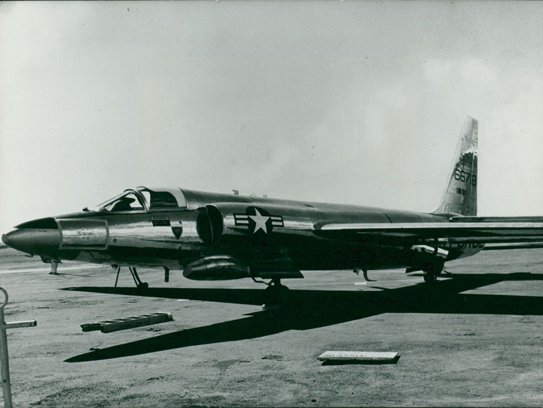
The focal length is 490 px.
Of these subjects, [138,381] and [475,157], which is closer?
[138,381]

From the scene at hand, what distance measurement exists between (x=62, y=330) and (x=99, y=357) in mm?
2895

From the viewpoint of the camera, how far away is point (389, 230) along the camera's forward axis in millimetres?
11681

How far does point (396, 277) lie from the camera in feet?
65.1

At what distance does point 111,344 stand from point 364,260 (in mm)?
7121

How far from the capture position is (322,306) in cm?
1204

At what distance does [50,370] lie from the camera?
6549 millimetres

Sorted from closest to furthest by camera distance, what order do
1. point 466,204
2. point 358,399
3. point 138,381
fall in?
point 358,399, point 138,381, point 466,204

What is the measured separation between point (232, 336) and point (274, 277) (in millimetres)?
2752

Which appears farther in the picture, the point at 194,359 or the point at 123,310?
the point at 123,310

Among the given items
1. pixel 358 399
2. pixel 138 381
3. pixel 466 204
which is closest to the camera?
pixel 358 399

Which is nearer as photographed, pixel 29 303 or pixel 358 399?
pixel 358 399

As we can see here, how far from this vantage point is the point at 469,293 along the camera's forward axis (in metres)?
13.9

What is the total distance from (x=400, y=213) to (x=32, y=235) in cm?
1106

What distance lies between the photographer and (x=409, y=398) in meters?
4.82

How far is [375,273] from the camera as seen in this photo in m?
22.2

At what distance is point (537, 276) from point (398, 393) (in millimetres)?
15030

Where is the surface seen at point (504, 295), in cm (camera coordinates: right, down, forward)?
(618, 242, 1292)

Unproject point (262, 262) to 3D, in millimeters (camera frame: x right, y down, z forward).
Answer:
(-205, 1329, 11149)

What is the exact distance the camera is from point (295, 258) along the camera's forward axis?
11936mm

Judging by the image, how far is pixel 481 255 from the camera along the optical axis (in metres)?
33.5

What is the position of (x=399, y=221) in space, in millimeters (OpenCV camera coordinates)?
(3982, 540, 15179)

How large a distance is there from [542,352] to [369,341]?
2.38m
